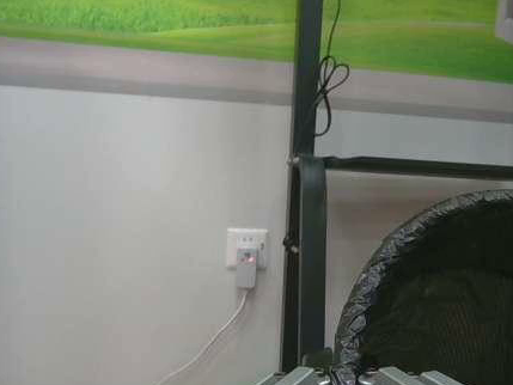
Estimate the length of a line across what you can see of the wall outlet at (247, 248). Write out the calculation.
True span: about 8.5 cm
Opposite edges: (226, 248), (267, 248)
Span in the image = 267 - 226 = 41 px
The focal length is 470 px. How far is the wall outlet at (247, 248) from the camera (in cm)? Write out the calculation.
Distance from the camera = focal length * true span / span in the image = 470 * 8.5 / 41 = 97.4 cm
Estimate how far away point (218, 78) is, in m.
0.933
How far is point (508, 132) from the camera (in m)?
1.058
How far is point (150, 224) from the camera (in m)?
0.963
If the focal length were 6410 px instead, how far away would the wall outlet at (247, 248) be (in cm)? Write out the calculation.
Distance from the camera = focal length * true span / span in the image = 6410 * 8.5 / 41 = 1328.9 cm
